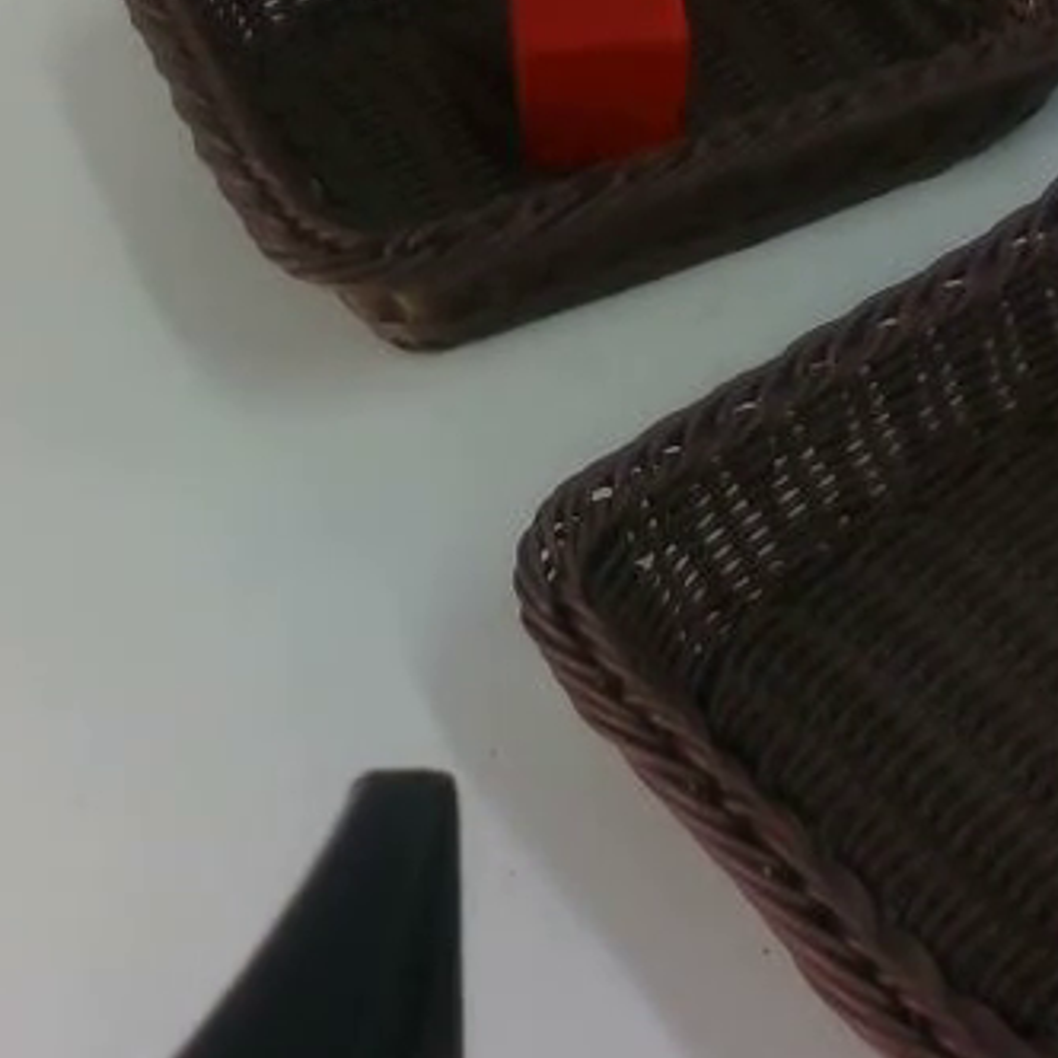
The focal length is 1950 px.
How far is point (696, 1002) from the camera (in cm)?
44.9
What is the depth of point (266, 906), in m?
0.467
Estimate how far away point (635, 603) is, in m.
0.476
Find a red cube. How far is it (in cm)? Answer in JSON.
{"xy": [597, 11], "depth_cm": 56.9}
